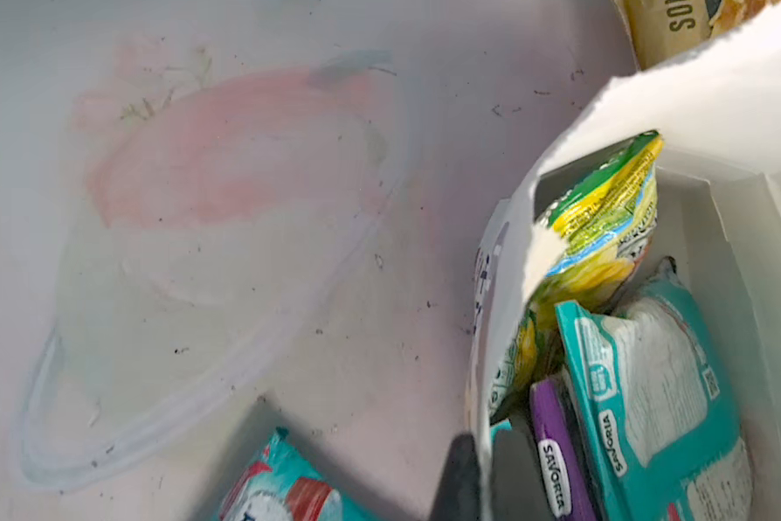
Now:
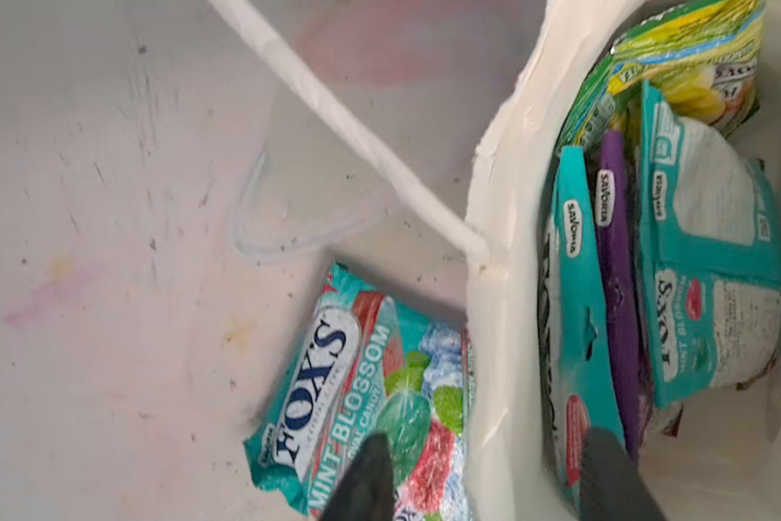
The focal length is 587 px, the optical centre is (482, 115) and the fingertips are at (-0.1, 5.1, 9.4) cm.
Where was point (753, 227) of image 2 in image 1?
[702, 391]
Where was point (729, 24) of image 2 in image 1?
[623, 207]
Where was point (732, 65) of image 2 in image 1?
[633, 233]
